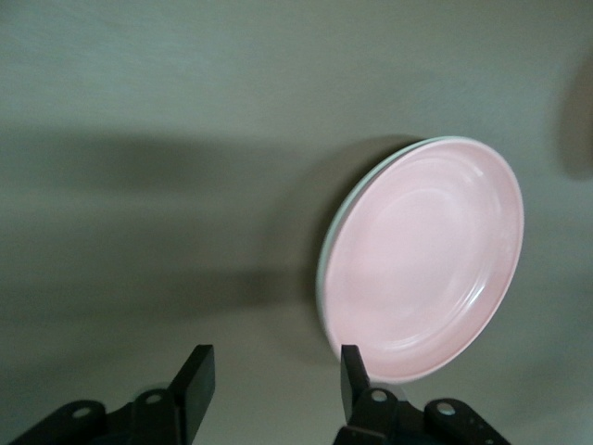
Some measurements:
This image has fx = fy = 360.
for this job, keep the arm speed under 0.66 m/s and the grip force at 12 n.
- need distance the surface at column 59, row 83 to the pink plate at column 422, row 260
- 267 millimeters.
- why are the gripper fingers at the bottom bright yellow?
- they aren't yellow, they're black.
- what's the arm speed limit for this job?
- 0.66 m/s
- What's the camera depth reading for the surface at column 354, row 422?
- 99 millimeters.
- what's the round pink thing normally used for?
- serving or eating food
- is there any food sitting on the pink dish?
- no, it's empty.
